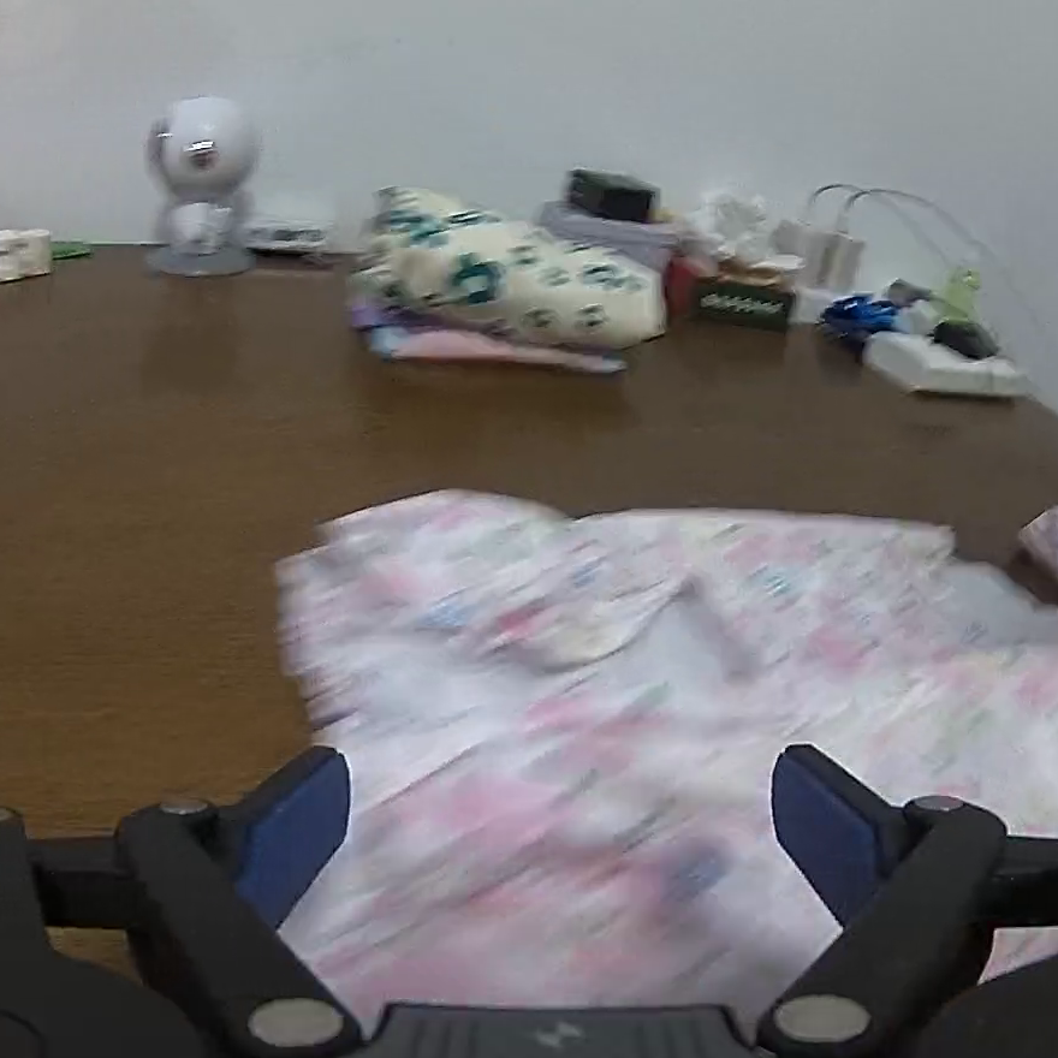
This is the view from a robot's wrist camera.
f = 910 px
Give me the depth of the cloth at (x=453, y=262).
about 0.493 m
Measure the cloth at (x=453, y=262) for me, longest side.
about 0.186 m
